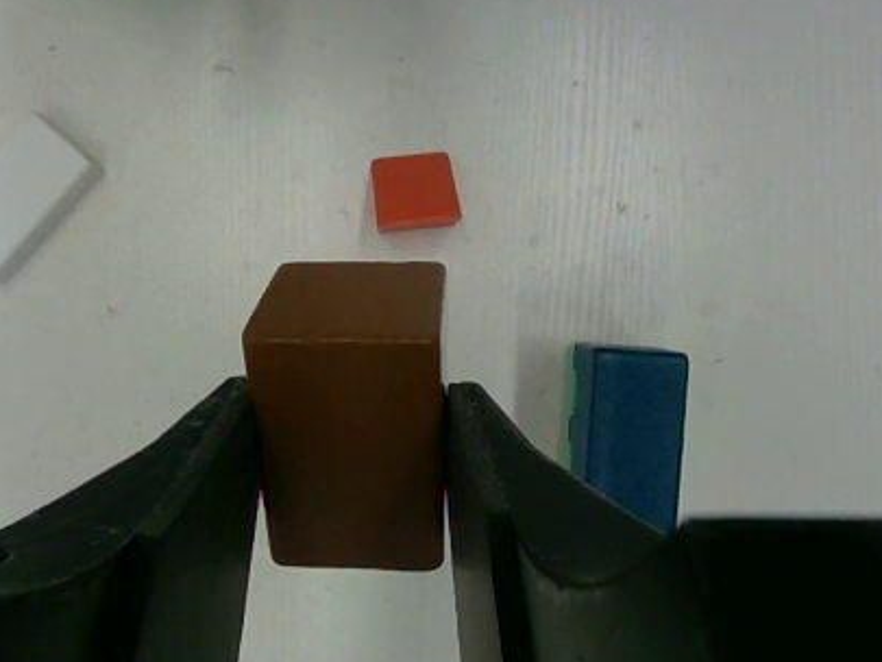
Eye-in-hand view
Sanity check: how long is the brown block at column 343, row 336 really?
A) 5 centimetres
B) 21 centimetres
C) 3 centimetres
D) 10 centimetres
A) 5 centimetres
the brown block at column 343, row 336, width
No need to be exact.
3 centimetres
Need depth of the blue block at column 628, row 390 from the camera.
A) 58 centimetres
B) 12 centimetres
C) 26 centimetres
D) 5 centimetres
C) 26 centimetres
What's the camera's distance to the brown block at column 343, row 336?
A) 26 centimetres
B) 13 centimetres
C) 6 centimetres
B) 13 centimetres
